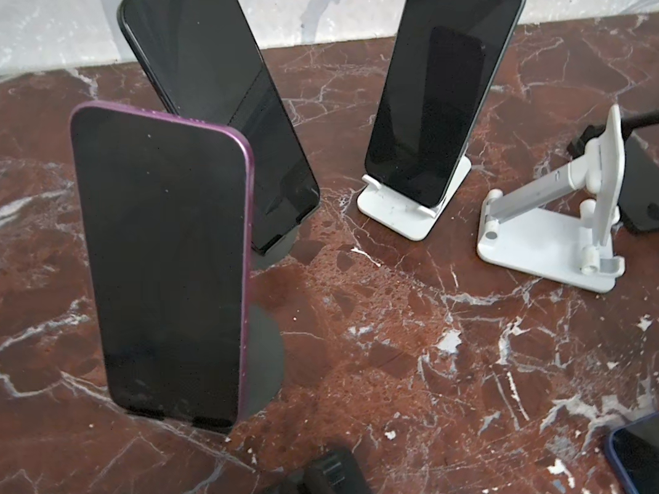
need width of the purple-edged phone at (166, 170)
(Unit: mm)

The purple-edged phone at (166, 170): about 72 millimeters.

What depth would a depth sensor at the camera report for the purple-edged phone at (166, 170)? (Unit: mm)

Depth: 163 millimeters.

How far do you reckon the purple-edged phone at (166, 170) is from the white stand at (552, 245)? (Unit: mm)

The distance is about 297 millimeters.

